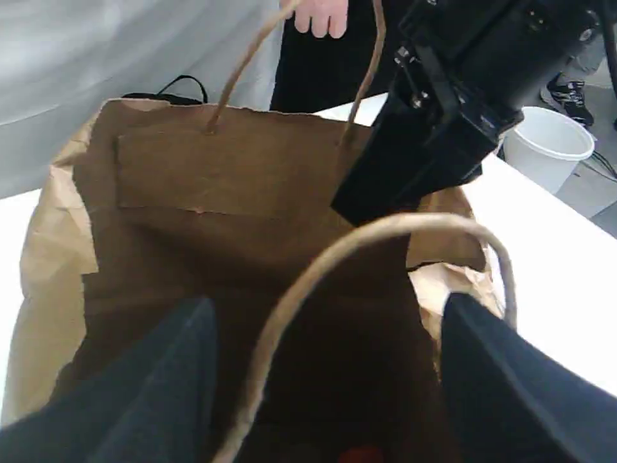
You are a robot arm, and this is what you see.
### the depth at point <47, 100>?
1.081 m.

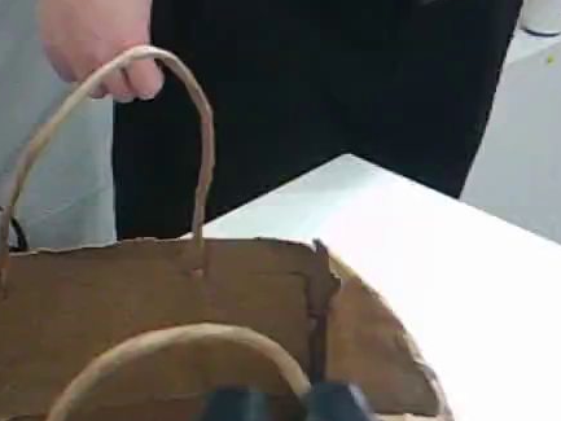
### the depth at point <331, 153>?
1.035 m.

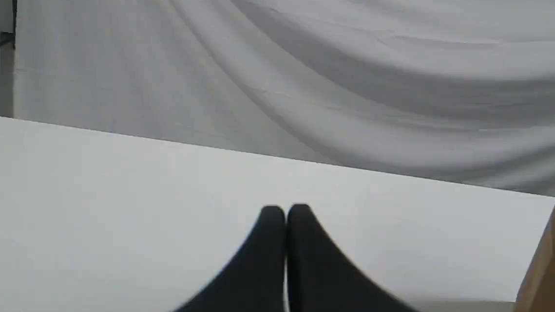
### the depth at point <352, 47>?
1.121 m.

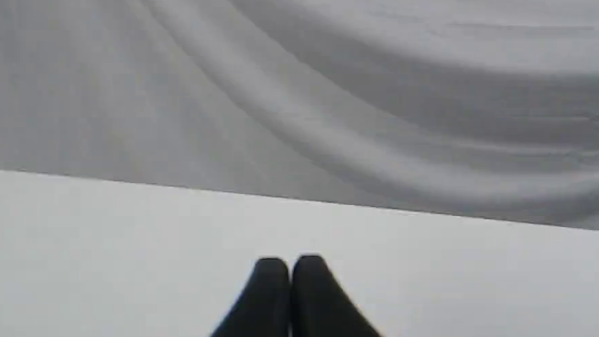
### the depth at point <283, 143>?
1.237 m.

